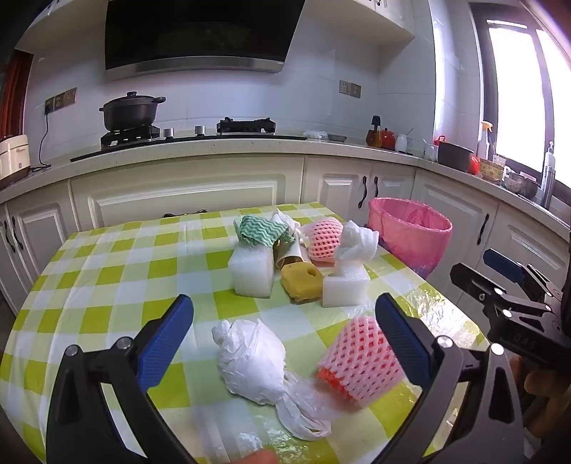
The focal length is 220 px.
object width the yellow sponge near [302, 282] ... 6.0cm
longest extent of the green zigzag cloth near [261, 230] ... 8.2cm
the green zigzag cloth near [261, 230] depth from viewpoint ... 30.5cm
the green-checked table near [107, 271] or the white plastic bag near [252, 361] farther away ... The green-checked table
